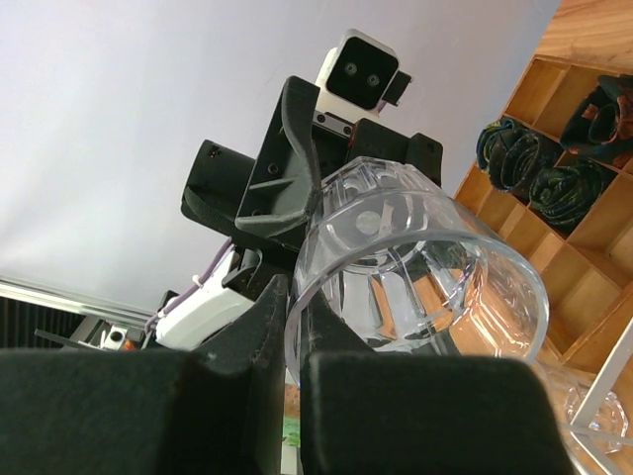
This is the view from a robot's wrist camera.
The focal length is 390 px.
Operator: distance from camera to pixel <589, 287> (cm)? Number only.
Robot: 40.9
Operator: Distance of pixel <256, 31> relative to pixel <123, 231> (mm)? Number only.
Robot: 483
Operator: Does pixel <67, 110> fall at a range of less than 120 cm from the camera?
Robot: Yes
